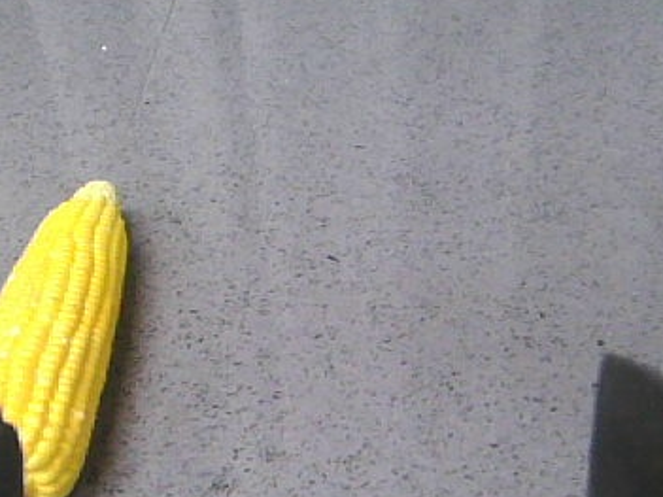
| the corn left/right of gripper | left |
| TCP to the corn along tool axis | 0.202 m |
